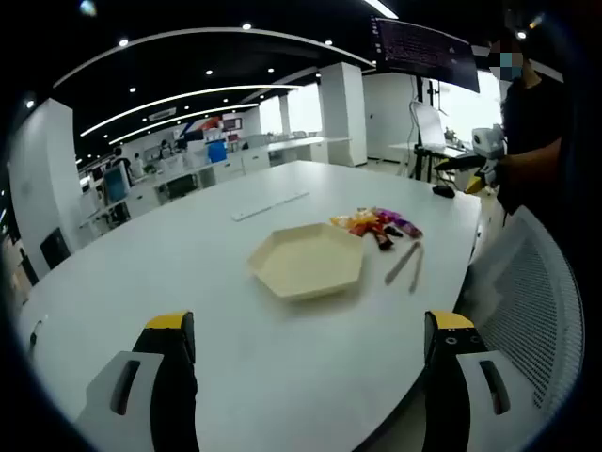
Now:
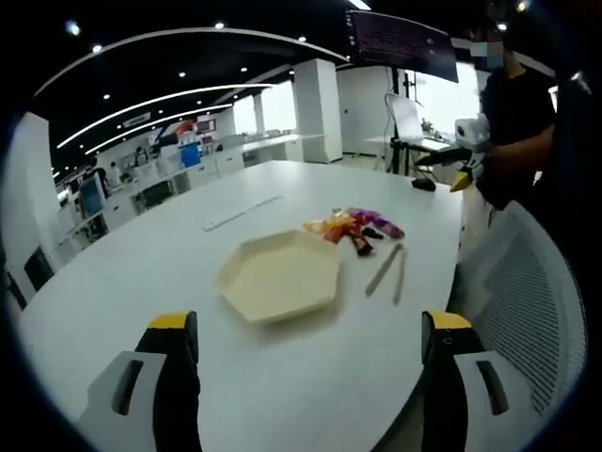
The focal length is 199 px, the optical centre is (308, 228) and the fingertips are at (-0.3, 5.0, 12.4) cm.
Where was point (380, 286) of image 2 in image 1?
[398, 277]
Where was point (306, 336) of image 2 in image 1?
[330, 314]
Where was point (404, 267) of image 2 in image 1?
[421, 263]
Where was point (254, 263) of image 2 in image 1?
[284, 250]
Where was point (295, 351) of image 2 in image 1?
[319, 326]
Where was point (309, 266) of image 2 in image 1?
[335, 255]
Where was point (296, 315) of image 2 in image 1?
[322, 295]
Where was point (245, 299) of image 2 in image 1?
[275, 279]
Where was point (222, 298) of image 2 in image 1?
[255, 277]
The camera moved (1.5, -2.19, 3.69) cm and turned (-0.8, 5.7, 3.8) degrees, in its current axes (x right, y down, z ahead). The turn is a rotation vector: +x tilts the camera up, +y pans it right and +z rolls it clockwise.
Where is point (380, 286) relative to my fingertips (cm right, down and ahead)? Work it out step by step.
In image 1: (398, 277)
Lens distortion: small
Without the rotation = (398, 277) rotated by (0.8, -5.7, -3.8) degrees = (378, 267)
Disparity in y = 267 - 286 = -19 px
Pixels from centre = 267 - 228 = 39 px
Depth = (focal length * move down - pixels from centre * move ahead) / disparity = (199 * (-2.19) - 39 * 3.69) / (-19) = (-435.81 - 143.91) / (-19) = -579.72 / (-19) = 30.5 cm
Right of the camera ≈ 12.0 cm
Down from the camera ≈ 9.6 cm
Offset = (right, down, depth) - fingertips = (12.0, 9.6, 30.5) - (-0.3, 5.0, 12.4) = (12.3, 4.6, 18.1) cm
Is that point where the fingertips would close? no
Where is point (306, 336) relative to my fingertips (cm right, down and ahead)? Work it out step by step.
In image 1: (330, 314)
Lens distortion: too large to triangulate
Estimated depth ≈ 23.3 cm
Right of the camera ≈ -0.3 cm
Down from the camera ≈ 14.2 cm
Offset = (right, down, depth) - fingertips = (-0.3, 14.2, 23.3) - (-0.3, 5.0, 12.4) = (0.0, 9.2, 10.9) cm
Is that point where the fingertips would close? no
